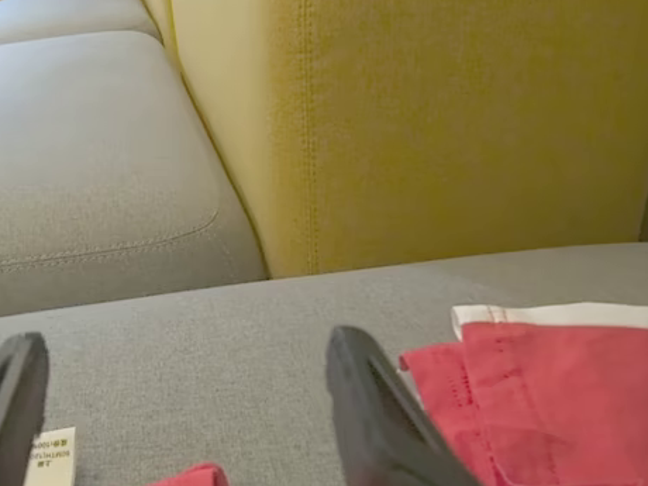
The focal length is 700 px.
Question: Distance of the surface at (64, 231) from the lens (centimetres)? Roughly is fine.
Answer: approximately 57 cm

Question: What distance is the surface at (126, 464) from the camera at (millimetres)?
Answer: approximately 264 mm

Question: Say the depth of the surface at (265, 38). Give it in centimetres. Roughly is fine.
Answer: approximately 54 cm

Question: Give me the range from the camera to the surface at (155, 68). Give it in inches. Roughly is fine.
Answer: approximately 45 in

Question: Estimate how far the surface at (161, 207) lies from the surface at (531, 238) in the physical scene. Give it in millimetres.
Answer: approximately 312 mm

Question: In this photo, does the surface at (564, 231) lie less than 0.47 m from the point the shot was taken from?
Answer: no

